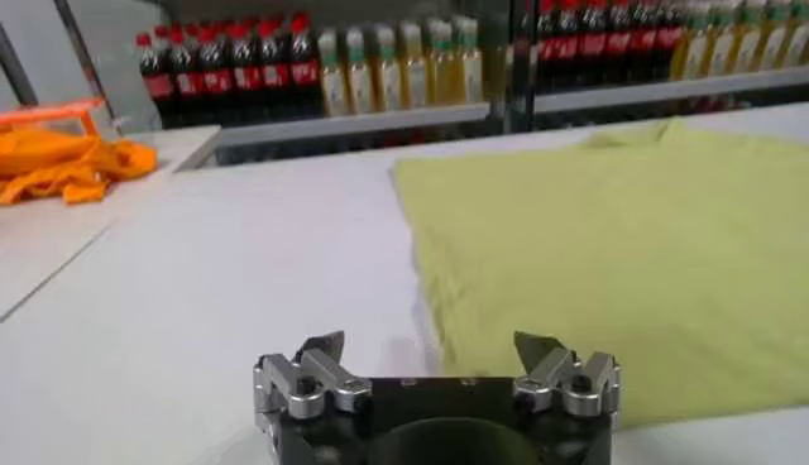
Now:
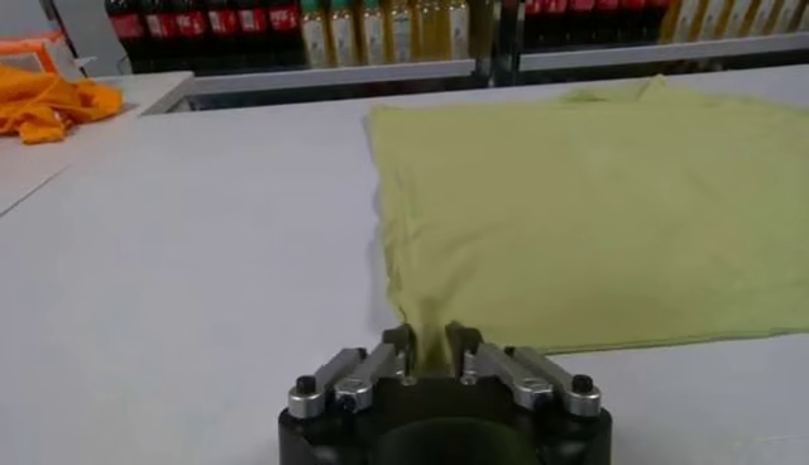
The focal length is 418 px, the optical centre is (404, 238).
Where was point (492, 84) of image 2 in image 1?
[507, 126]
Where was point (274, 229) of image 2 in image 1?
[312, 288]
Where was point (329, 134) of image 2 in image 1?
[357, 187]
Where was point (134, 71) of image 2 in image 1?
[165, 126]
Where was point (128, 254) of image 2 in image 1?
[170, 317]
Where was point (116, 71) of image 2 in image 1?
[148, 127]
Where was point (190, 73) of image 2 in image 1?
[217, 128]
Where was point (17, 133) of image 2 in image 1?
[60, 194]
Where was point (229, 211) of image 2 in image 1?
[265, 270]
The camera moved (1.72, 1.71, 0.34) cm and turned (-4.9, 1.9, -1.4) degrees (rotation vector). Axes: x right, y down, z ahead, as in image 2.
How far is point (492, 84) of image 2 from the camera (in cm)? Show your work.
In image 1: (507, 126)
Lens distortion: small
Without the rotation = (507, 126) rotated by (4.9, -1.9, 1.4) degrees = (498, 90)
Shift in x = 498 - 492 = 6 px, too small to triangulate
Estimated depth ~ 102.2 cm
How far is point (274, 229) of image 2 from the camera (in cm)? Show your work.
In image 1: (312, 288)
Lens distortion: small
Without the rotation = (312, 288) rotated by (4.9, -1.9, 1.4) degrees = (297, 250)
Shift in x = 297 - 274 = 23 px
Pixels from centre = 297 - 404 = -107 px
Depth = (focal length * move right - pixels from centre * move ahead) / shift = (418 * 1.72 - (-107) * 0.34) / 23 = (718.96 - (-36.38)) / 23 = 755.34 / 23 = 32.8 cm
